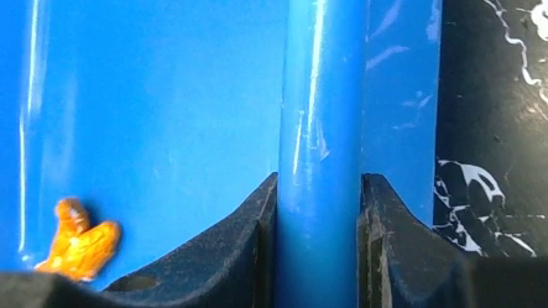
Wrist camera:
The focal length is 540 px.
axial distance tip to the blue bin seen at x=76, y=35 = 19 centimetres
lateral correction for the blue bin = Left
